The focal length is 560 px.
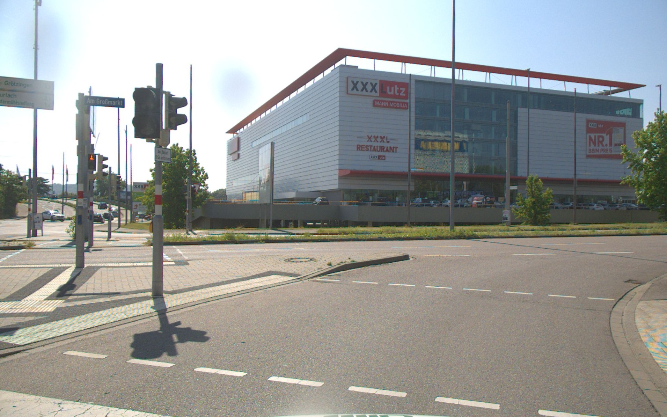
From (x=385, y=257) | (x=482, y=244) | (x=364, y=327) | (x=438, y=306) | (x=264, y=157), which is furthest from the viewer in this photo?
(x=264, y=157)

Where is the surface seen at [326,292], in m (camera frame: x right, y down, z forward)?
(-0.12, 1.35, 9.54)

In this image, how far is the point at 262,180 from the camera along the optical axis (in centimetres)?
4393

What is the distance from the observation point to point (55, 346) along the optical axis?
593 centimetres

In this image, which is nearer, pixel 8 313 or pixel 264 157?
pixel 8 313

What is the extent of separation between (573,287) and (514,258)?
4478 mm

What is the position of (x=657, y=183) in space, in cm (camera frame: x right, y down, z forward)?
(3083, -230, 5341)

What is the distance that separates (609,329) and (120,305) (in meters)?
6.60

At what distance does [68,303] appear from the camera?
8082 millimetres

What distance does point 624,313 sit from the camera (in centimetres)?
824

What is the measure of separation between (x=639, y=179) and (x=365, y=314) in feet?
182

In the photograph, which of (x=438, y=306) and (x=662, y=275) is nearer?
(x=438, y=306)

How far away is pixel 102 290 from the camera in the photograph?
30.3 ft

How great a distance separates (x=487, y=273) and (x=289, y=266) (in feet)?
13.9

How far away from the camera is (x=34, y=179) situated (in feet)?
104

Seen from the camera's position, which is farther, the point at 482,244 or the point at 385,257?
the point at 482,244

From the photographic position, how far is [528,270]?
1228cm

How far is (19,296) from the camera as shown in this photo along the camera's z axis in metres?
8.72

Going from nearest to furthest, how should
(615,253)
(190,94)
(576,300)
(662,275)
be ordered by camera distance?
(576,300) < (662,275) < (615,253) < (190,94)

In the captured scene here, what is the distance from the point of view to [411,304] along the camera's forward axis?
27.9 feet

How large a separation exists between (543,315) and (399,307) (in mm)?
2015

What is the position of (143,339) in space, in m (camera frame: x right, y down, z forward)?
(-2.07, 1.36, 6.18)

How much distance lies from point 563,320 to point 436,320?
1.75 metres
